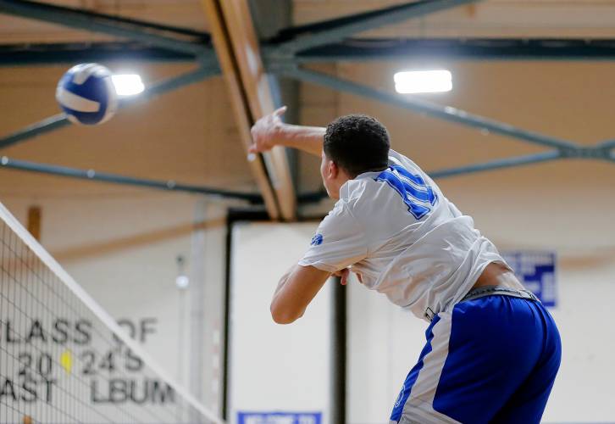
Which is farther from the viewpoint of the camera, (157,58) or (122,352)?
(122,352)

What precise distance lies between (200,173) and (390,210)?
1233 cm

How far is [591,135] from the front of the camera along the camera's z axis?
589 inches

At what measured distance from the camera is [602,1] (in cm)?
1491

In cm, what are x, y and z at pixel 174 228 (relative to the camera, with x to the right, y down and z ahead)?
(-238, 29, 1549)

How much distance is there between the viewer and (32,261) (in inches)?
598

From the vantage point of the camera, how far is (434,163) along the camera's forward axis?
15.1 m

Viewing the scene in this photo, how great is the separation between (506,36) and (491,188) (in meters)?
2.65

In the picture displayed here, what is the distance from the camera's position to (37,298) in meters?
15.0

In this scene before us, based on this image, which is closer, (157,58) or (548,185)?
(157,58)

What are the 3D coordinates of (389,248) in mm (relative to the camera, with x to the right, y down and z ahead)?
(326, 147, 3459)

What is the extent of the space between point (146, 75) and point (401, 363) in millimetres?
6864

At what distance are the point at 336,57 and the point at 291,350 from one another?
18.2 ft

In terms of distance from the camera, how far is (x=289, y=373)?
1436 centimetres

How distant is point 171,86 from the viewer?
10852mm

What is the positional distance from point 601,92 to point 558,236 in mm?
2627

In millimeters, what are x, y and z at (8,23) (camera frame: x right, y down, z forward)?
(-5275, -3330, 15344)

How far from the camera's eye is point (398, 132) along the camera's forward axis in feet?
49.8

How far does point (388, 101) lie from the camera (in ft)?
38.0

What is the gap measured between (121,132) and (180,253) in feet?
8.00
